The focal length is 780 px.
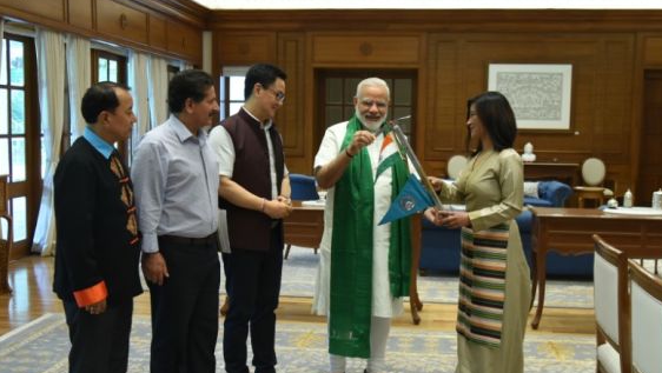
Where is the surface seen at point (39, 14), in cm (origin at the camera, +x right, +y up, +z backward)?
(-257, 152, -696)

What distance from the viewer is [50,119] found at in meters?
7.51

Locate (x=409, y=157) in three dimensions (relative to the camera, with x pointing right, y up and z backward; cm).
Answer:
(35, 13, -355)

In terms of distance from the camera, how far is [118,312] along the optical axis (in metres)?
2.95

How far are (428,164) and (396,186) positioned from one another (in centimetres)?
804

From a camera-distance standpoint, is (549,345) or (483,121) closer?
(483,121)

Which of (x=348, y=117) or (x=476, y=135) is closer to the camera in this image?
(x=476, y=135)

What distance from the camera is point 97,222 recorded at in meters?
2.83

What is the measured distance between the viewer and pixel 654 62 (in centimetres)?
1131

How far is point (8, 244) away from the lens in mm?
6068

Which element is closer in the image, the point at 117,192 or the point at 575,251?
the point at 117,192

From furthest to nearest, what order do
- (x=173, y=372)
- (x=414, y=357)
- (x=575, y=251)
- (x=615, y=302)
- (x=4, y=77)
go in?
(x=4, y=77) > (x=575, y=251) > (x=414, y=357) > (x=173, y=372) > (x=615, y=302)

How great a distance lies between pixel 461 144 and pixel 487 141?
8.00 meters

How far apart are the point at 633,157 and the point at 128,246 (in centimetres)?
982

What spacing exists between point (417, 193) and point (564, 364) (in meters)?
1.64

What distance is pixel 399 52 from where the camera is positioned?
1158 cm

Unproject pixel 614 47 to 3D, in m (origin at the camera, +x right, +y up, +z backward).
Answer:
(4.05, 1.98, -11.31)

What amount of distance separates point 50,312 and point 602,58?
875 centimetres

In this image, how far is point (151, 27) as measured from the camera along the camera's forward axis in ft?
31.8

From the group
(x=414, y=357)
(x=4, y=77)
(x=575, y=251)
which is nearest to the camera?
(x=414, y=357)

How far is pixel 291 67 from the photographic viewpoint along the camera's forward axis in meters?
11.8

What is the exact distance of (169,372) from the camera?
3.28 meters

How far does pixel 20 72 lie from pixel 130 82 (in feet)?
6.47
